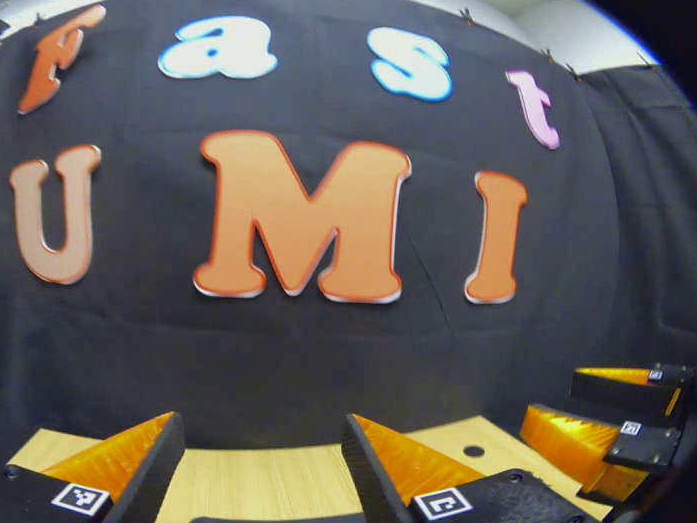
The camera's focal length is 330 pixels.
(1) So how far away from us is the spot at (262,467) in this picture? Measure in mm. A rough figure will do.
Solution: about 529 millimetres
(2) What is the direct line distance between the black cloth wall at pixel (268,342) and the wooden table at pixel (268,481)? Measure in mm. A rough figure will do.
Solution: about 338 millimetres
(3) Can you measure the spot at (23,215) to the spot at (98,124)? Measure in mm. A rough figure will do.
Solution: about 253 millimetres
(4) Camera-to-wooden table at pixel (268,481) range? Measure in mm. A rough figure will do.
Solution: about 487 millimetres
